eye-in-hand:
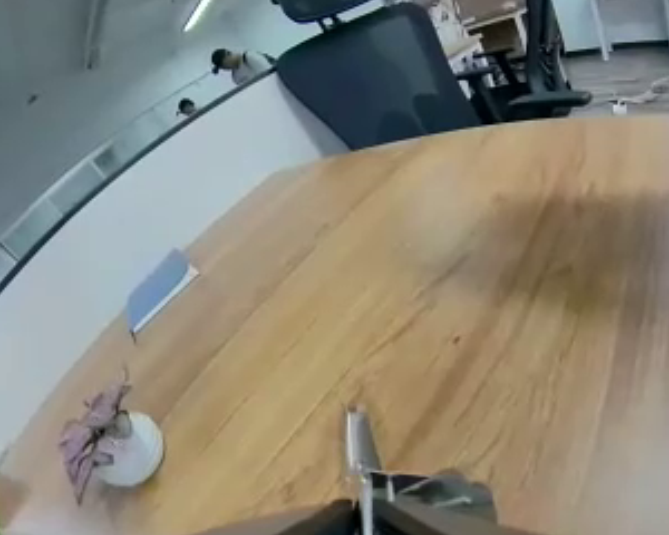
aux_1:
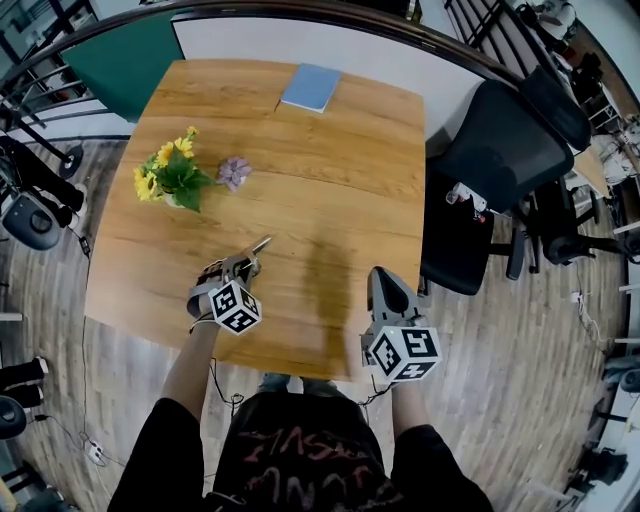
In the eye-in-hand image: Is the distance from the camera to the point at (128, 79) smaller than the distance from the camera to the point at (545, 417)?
nope
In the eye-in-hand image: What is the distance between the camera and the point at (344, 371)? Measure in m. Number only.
0.215
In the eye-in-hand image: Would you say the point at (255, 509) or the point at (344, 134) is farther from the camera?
point at (344, 134)
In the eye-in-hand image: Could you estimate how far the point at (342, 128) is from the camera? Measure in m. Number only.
0.880
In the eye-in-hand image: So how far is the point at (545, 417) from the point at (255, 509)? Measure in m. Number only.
0.165
